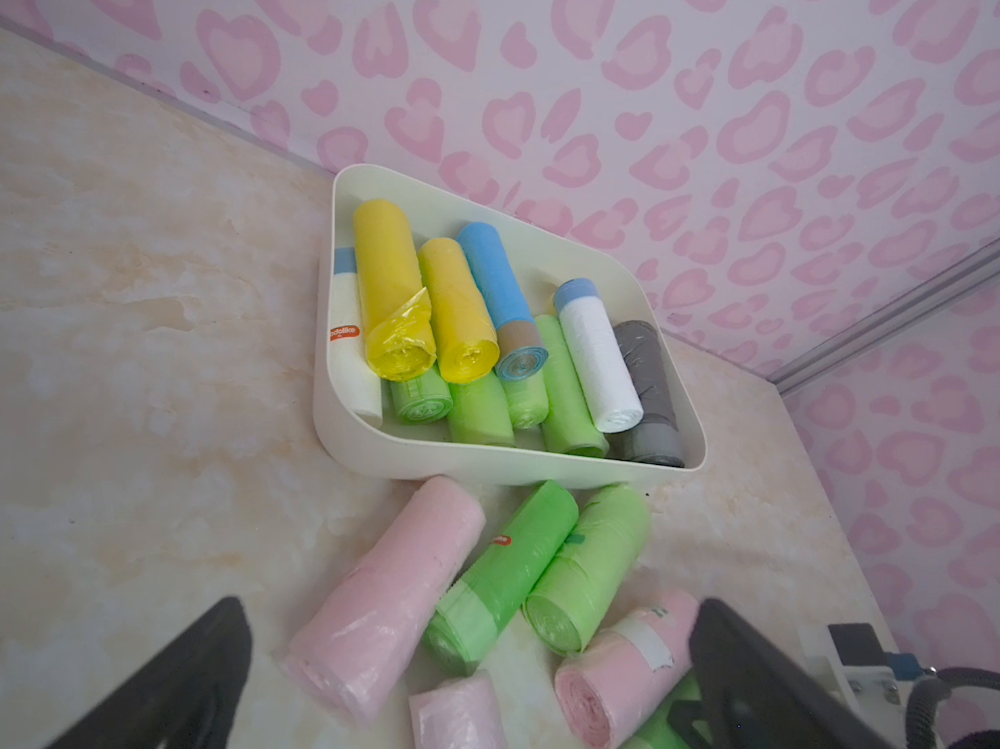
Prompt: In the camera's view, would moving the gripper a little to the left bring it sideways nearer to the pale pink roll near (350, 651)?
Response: yes

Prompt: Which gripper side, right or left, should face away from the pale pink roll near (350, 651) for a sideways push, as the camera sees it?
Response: right

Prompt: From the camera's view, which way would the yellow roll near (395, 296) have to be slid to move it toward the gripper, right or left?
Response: right

